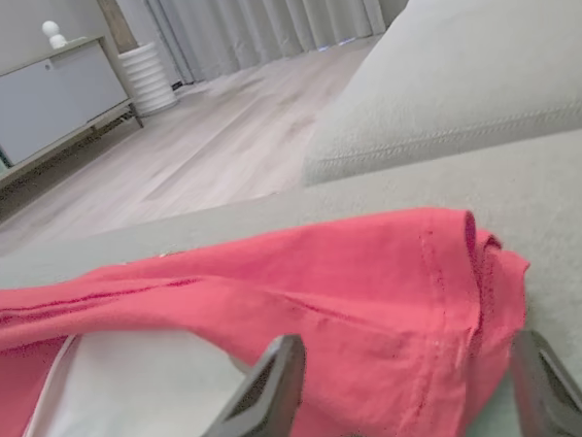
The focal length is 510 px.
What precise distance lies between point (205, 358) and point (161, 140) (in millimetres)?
2663

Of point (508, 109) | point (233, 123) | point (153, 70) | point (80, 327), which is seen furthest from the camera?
point (153, 70)

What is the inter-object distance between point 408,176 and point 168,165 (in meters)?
2.034

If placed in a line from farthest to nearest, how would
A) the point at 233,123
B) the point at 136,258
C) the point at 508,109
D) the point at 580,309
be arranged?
the point at 233,123
the point at 508,109
the point at 136,258
the point at 580,309

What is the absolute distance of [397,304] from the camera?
0.174m

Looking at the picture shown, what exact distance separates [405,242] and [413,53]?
2.208ft

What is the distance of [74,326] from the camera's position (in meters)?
0.209

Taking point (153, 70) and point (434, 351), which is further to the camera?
point (153, 70)

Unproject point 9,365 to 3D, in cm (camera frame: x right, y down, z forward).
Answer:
(-12.1, 6.5, 24.0)

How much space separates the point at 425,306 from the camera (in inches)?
6.63

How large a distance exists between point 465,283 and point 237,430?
110 millimetres

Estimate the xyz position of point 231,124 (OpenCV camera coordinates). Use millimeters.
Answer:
(-261, -428, 2583)

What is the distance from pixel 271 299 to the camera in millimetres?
179

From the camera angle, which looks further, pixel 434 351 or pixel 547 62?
pixel 547 62

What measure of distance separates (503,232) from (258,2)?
152.59 inches

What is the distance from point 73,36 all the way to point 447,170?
11.446 ft

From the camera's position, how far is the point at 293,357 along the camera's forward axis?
9.9cm

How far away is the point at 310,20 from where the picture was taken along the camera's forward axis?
3727 millimetres

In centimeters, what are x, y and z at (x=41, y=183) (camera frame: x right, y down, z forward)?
(-119.1, -14.8, 281.9)

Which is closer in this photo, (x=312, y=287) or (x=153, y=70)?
(x=312, y=287)

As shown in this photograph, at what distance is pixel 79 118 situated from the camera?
9.383 ft

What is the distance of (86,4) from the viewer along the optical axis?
3.572 meters

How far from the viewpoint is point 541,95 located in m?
0.511
